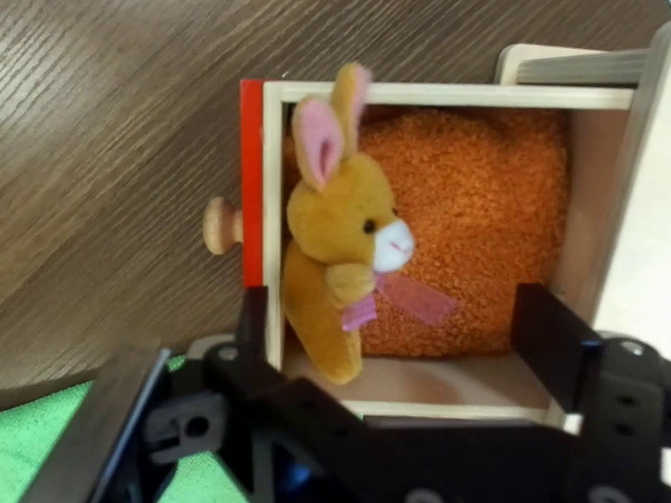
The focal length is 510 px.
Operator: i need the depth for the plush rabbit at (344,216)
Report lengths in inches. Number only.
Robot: 6.1
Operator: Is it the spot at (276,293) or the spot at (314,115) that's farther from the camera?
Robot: spot at (276,293)
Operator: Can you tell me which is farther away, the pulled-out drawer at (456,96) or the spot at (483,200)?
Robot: spot at (483,200)
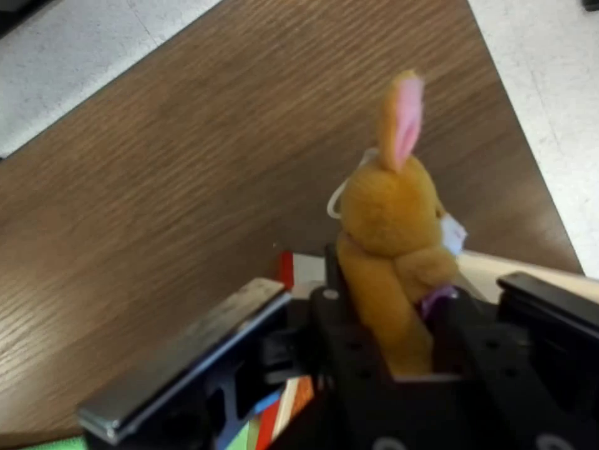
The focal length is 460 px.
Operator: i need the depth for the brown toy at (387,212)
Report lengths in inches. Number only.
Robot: 5.3
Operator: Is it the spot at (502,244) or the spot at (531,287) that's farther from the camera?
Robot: spot at (502,244)
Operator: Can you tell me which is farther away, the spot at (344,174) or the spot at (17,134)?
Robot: spot at (17,134)
